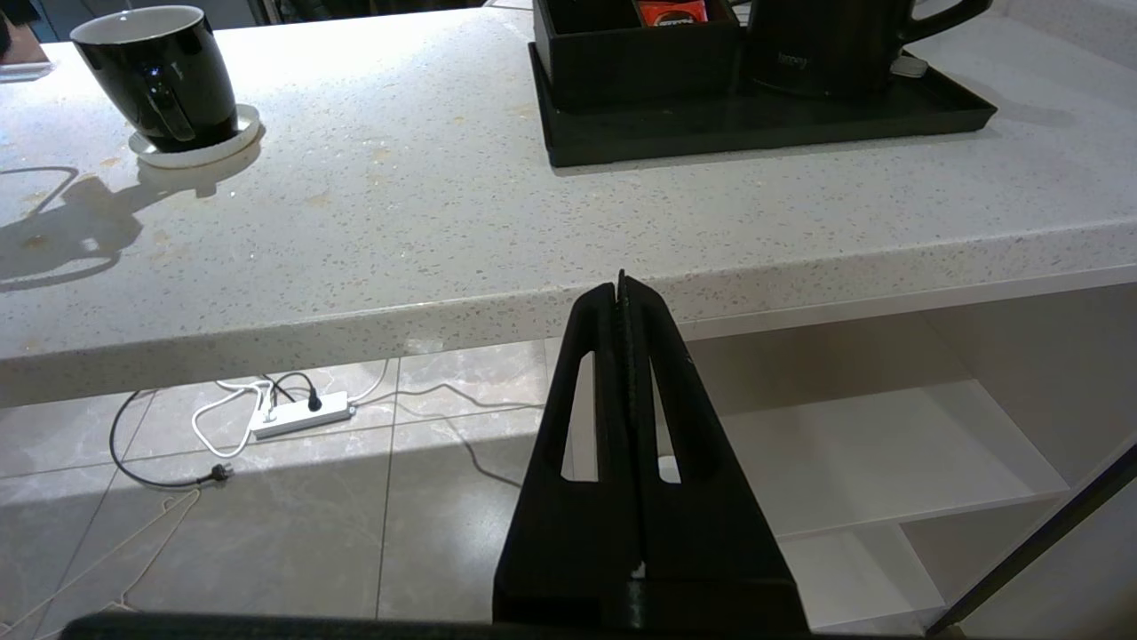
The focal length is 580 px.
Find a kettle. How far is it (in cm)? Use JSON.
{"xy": [822, 43], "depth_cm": 46.9}
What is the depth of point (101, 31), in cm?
43.2
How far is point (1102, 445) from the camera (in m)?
0.636
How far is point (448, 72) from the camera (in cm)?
56.0
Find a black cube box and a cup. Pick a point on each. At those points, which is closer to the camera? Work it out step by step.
Black cube box: pixel (617, 60), depth ≈ 47.4 cm
Cup: pixel (147, 47), depth ≈ 40.7 cm
Depths: 40.7 < 47.4
Closer to the camera: cup
